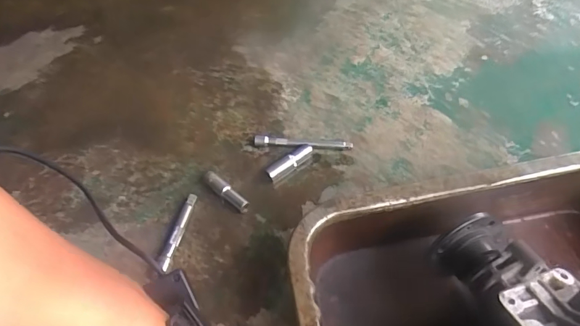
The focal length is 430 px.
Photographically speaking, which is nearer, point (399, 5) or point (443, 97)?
point (443, 97)

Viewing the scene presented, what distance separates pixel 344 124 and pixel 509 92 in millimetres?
267

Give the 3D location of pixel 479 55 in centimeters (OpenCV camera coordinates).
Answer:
(33.9, -19.3, 76.4)

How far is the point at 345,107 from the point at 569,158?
32.9 centimetres

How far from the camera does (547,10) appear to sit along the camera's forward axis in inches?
32.19

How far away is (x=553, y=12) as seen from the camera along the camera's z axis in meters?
0.812

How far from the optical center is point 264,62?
780 millimetres

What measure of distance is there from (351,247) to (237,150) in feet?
0.796

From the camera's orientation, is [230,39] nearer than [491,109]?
No

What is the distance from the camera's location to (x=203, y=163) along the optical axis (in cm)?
66.5

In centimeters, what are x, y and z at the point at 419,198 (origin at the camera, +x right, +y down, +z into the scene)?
(14.7, 4.0, 48.2)

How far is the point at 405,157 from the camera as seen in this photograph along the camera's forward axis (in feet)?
2.086

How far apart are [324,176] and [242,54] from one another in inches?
12.13

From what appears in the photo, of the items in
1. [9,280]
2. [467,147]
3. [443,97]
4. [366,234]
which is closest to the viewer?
[9,280]

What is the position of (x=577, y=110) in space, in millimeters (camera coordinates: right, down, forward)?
(449, -82, 665)

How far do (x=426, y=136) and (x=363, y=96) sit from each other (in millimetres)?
126

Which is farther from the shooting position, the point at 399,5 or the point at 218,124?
the point at 399,5

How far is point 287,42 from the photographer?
2.659 feet

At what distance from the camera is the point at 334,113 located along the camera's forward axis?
70.7cm

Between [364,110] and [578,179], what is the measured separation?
31.5cm

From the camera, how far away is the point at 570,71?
0.710 meters

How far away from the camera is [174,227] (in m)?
0.570

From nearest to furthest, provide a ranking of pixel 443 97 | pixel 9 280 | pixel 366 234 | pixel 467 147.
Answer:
pixel 9 280
pixel 366 234
pixel 467 147
pixel 443 97
